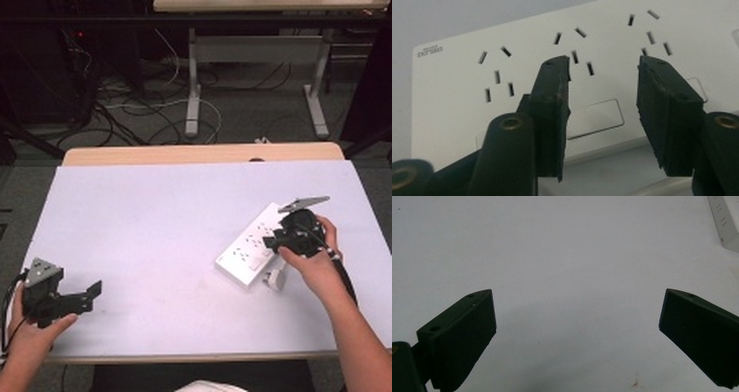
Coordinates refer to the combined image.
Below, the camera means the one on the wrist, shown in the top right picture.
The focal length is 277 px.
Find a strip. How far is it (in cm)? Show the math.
Pixel: (692, 5)
Edge pixels: (589, 2), (625, 148)
Size in pixels = sqrt((625 - 589)^2 + (148 - 2)^2) = 150 px
Physical size ≈ 8.6 cm
Depth = focal length * physical size / size in pixels = 277 * 8.6 / 150 = 15.9 cm
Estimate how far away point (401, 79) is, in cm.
18.2
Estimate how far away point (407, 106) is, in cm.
17.4
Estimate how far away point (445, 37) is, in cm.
19.4
